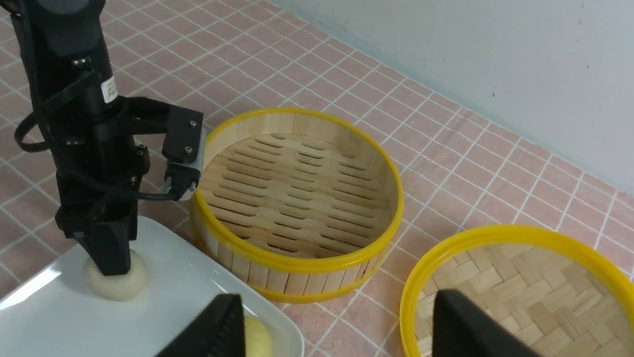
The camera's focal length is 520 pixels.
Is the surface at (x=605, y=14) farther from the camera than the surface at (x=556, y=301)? Yes.
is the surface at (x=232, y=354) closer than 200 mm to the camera Yes.
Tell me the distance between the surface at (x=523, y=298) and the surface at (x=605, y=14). ~342 mm.
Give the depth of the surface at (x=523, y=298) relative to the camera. ~522 mm.
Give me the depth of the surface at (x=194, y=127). ~408 mm.
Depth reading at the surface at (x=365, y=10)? ~793 mm.
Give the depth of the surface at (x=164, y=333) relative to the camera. ~465 mm.
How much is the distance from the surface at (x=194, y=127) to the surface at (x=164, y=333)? ~193 mm.
